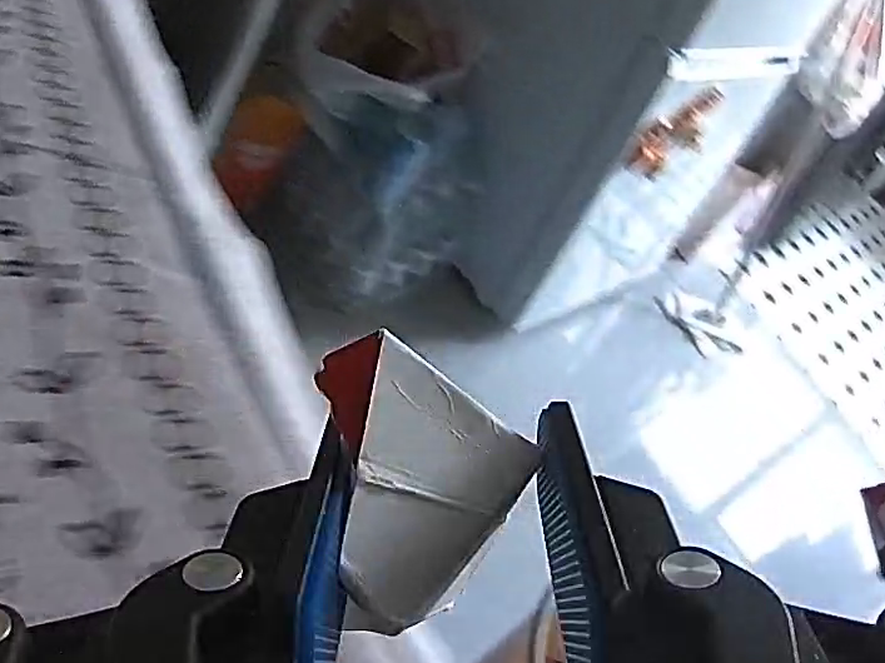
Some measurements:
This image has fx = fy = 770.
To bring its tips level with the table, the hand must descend 7.6cm.
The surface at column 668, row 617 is 11.8cm above the table.
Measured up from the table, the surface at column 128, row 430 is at 0.0cm.
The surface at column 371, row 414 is 9.1cm above the table.
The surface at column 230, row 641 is 10.0cm above the table.
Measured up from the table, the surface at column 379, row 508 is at 8.6cm.
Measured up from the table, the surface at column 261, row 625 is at 10.1cm.
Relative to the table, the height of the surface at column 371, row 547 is 8.5cm.
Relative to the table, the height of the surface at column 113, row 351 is 0.0cm.
